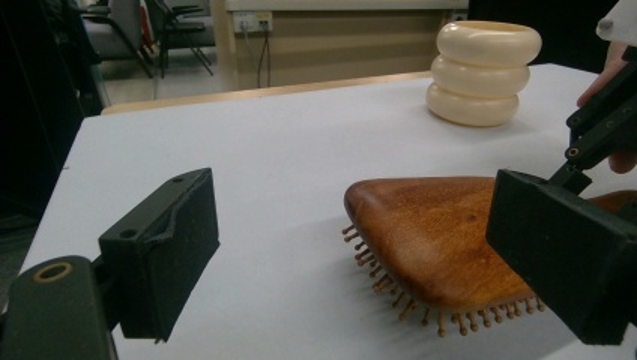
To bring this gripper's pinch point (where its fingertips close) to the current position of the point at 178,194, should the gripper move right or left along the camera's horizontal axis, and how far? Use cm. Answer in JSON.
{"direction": "left", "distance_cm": 4.5}

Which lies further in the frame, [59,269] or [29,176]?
[29,176]

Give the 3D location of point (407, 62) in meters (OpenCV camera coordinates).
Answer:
(0.505, -0.651, 1.804)

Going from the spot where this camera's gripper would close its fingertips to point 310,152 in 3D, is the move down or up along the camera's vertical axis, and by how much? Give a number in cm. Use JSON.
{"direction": "up", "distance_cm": 3.2}

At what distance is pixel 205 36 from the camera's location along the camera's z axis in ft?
10.51

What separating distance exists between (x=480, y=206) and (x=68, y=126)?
4.795 ft

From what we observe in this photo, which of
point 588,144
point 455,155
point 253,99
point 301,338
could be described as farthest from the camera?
point 253,99

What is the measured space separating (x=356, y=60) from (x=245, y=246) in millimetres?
1663

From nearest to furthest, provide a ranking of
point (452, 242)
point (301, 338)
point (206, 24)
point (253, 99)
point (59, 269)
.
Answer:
1. point (59, 269)
2. point (452, 242)
3. point (301, 338)
4. point (253, 99)
5. point (206, 24)

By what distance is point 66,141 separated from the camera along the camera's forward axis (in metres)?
1.19

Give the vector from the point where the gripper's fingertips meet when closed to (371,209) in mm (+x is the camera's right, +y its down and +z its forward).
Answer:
(13, 6, 30)

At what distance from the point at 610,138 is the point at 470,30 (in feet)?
0.61

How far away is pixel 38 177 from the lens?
113.7 centimetres

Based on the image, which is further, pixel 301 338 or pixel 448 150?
pixel 448 150

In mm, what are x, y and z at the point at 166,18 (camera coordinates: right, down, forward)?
(-1472, -1568, 3150)

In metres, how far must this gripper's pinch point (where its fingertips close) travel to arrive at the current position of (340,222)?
0.11

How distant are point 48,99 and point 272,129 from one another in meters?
1.19

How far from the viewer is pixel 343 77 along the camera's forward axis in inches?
67.66

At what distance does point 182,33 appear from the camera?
3.21m

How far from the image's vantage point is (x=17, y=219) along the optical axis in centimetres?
120.3

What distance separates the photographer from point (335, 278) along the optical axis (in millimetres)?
179

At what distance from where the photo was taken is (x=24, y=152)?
1091 millimetres

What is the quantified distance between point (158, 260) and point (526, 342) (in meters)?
0.16

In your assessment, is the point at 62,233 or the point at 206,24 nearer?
the point at 62,233

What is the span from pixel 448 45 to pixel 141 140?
327 millimetres

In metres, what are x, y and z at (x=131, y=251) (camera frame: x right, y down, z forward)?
(-0.036, 0.014, 0.062)

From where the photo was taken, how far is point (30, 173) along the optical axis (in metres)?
1.12
